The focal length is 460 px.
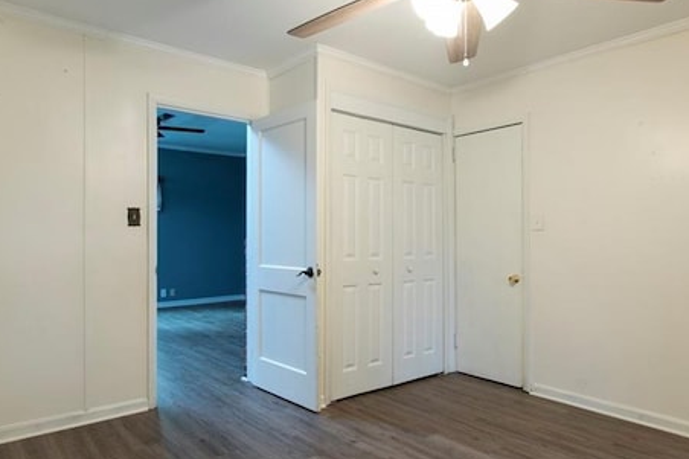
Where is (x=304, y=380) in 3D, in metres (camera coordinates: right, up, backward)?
(-0.28, -1.05, -3.21)

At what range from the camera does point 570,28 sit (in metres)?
2.96

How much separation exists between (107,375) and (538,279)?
314 cm

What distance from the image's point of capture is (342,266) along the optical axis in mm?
3373

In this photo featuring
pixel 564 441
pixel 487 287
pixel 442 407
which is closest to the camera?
pixel 564 441

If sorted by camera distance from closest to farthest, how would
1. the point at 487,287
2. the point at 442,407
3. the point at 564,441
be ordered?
the point at 564,441, the point at 442,407, the point at 487,287

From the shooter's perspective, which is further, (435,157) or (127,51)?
(435,157)

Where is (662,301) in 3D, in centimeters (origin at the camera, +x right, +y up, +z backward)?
(200, -45, -298)

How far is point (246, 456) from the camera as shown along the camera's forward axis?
2.51 m

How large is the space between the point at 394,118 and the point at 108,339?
2617 mm

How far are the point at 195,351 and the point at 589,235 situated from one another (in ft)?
12.3

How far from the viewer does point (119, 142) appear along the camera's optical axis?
3.06m

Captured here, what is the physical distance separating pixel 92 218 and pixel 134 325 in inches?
30.4

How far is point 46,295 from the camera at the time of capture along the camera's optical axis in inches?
109

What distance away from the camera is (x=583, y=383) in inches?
130

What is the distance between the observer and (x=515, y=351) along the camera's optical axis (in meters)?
3.69

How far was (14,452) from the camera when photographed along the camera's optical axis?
8.19 feet

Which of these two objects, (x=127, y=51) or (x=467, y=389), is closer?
(x=127, y=51)

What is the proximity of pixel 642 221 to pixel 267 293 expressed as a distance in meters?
2.63

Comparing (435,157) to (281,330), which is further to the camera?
(435,157)

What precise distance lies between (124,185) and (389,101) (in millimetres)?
2074

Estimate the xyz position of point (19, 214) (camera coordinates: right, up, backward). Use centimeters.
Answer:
(-193, 9, -268)

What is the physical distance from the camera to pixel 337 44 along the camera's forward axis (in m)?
3.23
